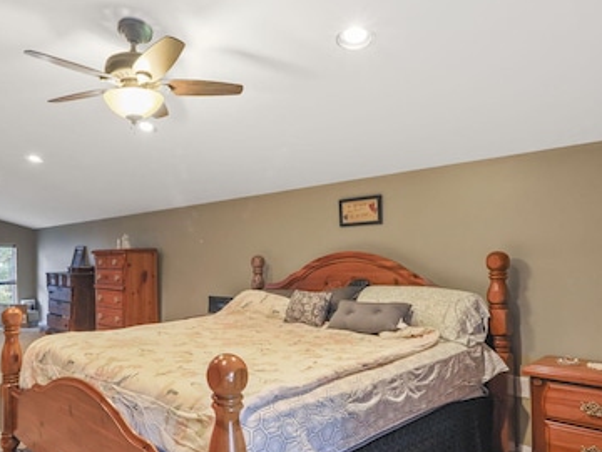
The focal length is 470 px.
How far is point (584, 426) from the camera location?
2517mm

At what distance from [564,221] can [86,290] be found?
5892mm

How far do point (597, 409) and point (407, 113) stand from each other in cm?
183

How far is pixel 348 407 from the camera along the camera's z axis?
1.84 m

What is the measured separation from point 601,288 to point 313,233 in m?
2.04

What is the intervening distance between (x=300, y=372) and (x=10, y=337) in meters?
1.78

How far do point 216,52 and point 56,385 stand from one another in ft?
6.16

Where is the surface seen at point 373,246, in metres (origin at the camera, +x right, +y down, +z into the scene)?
(0.54, 0.18, 3.85)

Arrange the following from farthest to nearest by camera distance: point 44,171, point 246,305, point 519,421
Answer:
point 44,171, point 246,305, point 519,421

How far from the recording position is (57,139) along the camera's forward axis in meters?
3.85

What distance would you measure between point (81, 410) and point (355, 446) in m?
1.20

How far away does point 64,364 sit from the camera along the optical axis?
2142mm

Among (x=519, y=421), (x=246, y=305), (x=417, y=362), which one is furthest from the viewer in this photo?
(x=246, y=305)

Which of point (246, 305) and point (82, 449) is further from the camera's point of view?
point (246, 305)

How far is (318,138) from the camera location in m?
3.42

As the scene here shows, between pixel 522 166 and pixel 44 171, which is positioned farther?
pixel 44 171

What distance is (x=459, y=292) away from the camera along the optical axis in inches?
124

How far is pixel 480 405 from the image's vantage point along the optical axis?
2.93 meters

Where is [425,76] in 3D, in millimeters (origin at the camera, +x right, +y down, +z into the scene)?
(595, -736, 2623)

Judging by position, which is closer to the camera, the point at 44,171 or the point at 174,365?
the point at 174,365

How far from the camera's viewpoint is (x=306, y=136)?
11.2ft

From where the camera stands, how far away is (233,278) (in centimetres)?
482

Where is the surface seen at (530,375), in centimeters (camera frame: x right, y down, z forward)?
(119, 81, 266)
